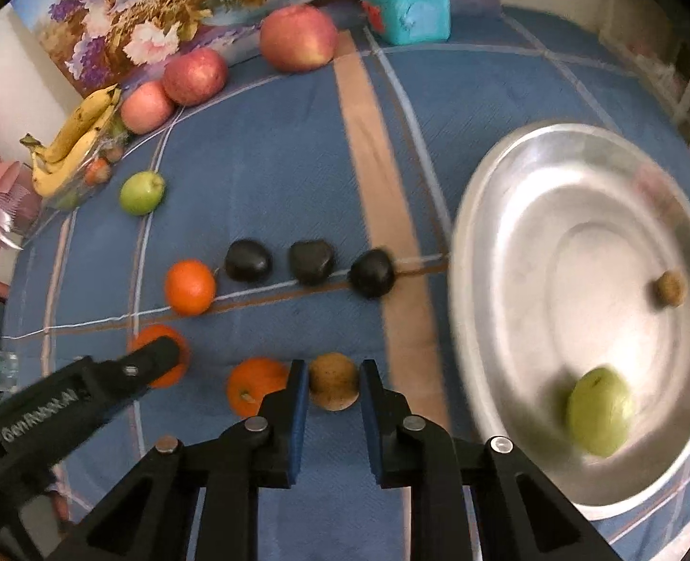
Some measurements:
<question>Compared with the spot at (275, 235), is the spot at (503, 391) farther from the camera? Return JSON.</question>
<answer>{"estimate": false}</answer>
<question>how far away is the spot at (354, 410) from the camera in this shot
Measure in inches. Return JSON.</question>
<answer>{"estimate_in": 5.5}</answer>
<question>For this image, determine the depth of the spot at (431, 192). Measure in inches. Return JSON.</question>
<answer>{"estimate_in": 6.4}</answer>
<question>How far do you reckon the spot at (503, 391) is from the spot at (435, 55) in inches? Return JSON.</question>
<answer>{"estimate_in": 10.7}</answer>
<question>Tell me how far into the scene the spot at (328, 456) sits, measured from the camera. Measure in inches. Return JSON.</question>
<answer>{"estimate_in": 5.3}</answer>
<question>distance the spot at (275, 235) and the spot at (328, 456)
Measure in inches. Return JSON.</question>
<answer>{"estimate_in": 5.2}</answer>
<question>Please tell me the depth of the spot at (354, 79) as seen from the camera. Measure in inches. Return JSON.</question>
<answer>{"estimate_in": 8.0}</answer>
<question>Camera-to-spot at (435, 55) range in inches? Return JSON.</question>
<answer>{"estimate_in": 7.9}</answer>
